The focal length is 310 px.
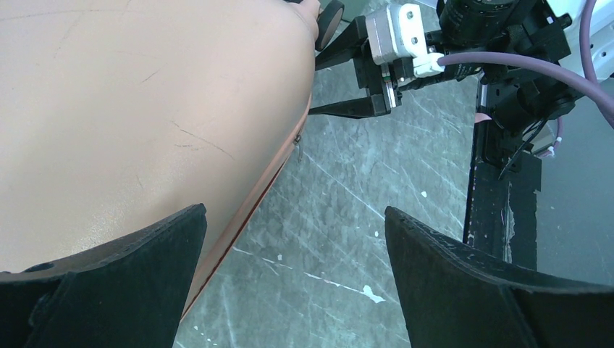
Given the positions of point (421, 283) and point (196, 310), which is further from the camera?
point (196, 310)

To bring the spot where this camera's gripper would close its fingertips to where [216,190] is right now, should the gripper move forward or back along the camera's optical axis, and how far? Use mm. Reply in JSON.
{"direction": "forward", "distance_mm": 52}

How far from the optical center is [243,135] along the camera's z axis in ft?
0.704

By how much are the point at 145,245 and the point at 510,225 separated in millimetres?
547

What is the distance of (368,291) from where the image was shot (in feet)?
1.373

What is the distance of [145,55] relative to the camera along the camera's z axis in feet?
0.662

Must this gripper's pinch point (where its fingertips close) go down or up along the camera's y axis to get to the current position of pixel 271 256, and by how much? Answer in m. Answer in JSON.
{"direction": "down", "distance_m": 0.088}

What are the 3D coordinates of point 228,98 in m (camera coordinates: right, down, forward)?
(-0.053, -0.053, 0.212)

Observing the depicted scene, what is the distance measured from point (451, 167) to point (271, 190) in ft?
0.985

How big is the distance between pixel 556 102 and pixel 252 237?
0.474 meters

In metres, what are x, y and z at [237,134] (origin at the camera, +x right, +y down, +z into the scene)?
(-0.046, -0.028, 0.212)

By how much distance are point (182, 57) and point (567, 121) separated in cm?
71.1

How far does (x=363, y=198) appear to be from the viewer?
467 mm

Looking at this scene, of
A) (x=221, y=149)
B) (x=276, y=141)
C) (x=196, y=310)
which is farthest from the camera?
(x=196, y=310)

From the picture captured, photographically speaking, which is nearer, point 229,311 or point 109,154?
point 109,154

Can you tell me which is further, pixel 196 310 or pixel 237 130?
pixel 196 310

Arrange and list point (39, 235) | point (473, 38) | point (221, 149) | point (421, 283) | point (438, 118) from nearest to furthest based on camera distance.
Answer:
point (421, 283) < point (39, 235) < point (221, 149) < point (473, 38) < point (438, 118)

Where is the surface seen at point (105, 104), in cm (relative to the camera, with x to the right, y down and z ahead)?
(-12.0, -4.2, 18.4)

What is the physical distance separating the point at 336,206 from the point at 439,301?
365mm

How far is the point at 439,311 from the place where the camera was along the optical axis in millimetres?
89

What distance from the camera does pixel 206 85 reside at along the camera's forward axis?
0.208 meters

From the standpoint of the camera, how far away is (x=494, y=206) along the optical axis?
1.642 feet

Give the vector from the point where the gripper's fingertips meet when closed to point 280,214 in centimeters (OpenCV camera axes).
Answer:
(-2.9, 3.7, 28.5)

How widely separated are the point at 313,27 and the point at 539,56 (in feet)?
0.749

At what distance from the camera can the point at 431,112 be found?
550mm

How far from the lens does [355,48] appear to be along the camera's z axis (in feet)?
1.090

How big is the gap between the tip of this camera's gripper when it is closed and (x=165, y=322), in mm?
68
